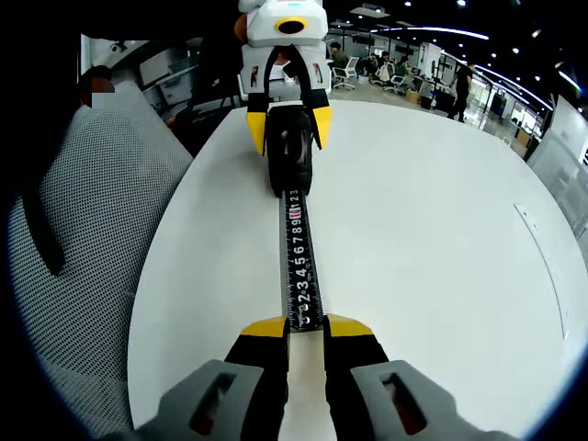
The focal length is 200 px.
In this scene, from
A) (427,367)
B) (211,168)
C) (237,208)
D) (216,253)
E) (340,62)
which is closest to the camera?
(427,367)

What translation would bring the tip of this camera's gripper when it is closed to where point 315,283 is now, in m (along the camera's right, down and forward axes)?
(0.005, -0.022, 0.004)

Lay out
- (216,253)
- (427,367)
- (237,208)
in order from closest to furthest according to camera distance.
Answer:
1. (427,367)
2. (216,253)
3. (237,208)

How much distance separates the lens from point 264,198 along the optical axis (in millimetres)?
209

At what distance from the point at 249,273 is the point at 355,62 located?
4.402m

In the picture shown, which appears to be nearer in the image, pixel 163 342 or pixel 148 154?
pixel 163 342

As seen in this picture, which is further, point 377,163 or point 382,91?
point 382,91

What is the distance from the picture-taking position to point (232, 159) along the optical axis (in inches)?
10.59

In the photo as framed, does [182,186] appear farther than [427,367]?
Yes

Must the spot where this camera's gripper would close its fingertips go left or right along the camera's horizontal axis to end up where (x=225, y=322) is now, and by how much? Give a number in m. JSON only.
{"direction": "left", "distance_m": 0.062}

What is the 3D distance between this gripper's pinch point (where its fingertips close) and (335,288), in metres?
0.032

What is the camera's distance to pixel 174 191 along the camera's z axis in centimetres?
25.2

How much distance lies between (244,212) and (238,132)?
226mm

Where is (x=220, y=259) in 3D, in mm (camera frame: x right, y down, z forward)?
(-72, 30, 161)

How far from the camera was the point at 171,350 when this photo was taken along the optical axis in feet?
0.346

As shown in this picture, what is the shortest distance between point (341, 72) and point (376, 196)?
4220 mm

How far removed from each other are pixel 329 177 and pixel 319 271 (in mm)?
124

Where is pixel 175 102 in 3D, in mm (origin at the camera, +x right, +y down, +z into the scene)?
(-877, -858, 941)

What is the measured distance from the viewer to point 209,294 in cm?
14.0

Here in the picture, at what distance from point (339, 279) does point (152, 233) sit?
23.7cm

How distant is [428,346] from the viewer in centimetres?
10.5

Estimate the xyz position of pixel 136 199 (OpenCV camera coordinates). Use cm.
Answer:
(-21.5, -3.3, 18.4)

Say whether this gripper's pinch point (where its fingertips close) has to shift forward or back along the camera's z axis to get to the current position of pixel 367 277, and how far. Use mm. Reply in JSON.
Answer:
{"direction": "forward", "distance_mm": 23}

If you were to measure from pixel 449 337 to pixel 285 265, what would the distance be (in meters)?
0.154

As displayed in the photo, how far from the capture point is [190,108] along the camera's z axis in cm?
63.4

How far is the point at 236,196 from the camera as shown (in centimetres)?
21.4

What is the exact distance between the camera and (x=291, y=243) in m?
0.155
